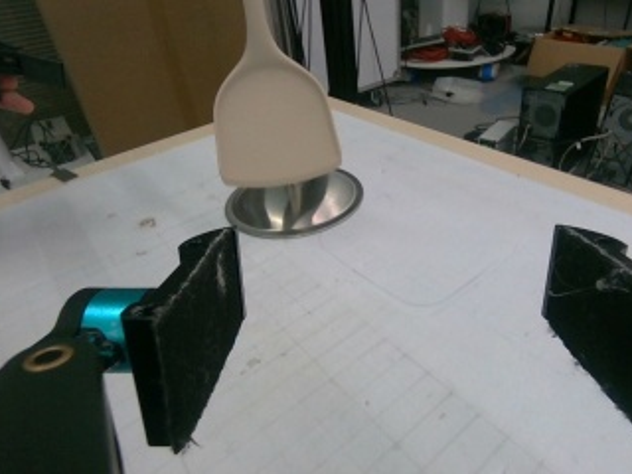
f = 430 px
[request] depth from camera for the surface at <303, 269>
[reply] 36.8 centimeters
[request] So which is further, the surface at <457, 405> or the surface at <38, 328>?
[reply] The surface at <38, 328>
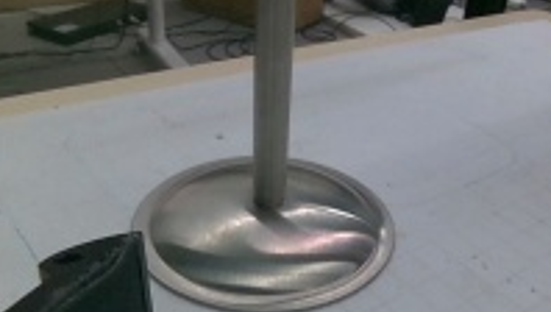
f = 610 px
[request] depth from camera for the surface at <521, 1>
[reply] 317.5 centimeters
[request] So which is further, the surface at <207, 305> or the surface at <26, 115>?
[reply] The surface at <26, 115>
